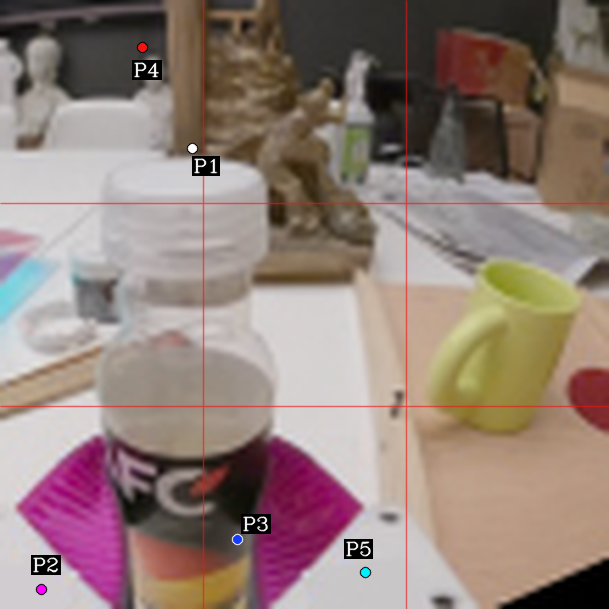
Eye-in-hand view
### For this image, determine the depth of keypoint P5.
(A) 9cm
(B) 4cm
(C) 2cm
A

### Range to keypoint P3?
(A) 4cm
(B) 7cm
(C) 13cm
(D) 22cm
C

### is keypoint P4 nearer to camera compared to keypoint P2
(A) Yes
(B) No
B

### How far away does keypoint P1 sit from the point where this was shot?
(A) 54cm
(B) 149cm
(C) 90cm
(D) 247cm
A

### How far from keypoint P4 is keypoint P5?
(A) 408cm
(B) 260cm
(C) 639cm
B

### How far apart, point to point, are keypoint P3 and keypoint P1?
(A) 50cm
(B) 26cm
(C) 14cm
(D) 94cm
A

